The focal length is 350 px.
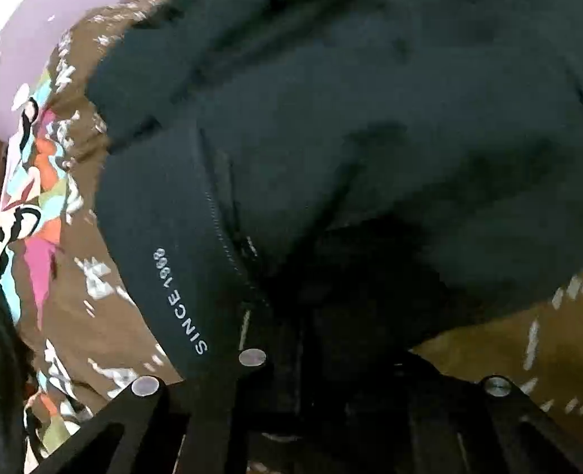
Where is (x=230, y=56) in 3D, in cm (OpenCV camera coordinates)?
(-5.4, -14.9, 25.8)

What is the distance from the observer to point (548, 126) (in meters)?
0.124

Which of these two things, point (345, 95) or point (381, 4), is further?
point (381, 4)

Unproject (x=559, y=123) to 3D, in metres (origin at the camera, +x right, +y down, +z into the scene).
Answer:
(0.130, -0.052, 0.124)

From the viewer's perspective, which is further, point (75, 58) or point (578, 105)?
point (75, 58)

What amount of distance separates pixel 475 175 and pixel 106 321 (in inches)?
9.52

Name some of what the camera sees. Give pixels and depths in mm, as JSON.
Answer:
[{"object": "black jacket", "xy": [398, 115], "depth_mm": 146}]

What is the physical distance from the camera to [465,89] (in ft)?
0.463

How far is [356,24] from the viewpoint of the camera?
0.219 meters

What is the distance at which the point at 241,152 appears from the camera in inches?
6.70

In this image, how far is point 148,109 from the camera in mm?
269

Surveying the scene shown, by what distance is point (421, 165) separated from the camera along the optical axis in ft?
0.445

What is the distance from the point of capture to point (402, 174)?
0.450ft

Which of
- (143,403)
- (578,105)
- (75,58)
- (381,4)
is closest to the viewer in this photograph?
(143,403)

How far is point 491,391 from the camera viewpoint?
0.066 metres

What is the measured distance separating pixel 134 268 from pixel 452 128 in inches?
7.25

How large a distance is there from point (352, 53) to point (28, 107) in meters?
1.029

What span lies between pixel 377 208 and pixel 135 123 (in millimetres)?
236
